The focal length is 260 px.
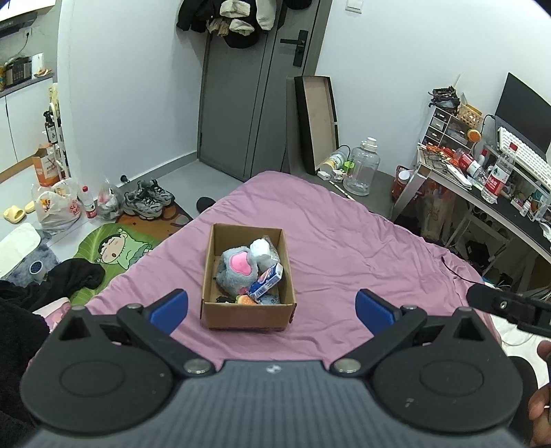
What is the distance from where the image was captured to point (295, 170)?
3.368 feet

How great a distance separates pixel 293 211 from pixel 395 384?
0.723 m

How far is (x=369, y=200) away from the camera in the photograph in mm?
971

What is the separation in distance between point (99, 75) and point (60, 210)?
0.735 meters

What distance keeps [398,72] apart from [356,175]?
1.901 feet

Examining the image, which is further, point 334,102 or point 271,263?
point 334,102

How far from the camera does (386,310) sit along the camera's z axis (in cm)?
10.0

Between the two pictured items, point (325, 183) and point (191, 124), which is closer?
point (325, 183)

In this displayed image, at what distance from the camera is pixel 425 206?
1.041m

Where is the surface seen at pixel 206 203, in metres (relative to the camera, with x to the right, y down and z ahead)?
(-0.383, -0.148, 1.435)

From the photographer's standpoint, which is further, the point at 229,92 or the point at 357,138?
the point at 229,92

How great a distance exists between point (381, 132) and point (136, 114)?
135.5 cm

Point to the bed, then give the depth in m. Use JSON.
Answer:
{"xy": [344, 248], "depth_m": 0.682}

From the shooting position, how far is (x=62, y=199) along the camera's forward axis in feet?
3.414

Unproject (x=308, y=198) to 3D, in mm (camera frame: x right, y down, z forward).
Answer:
(118, -101, 830)

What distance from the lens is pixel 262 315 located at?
0.418 m

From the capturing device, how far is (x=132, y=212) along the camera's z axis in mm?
1277

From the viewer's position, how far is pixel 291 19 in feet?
3.367
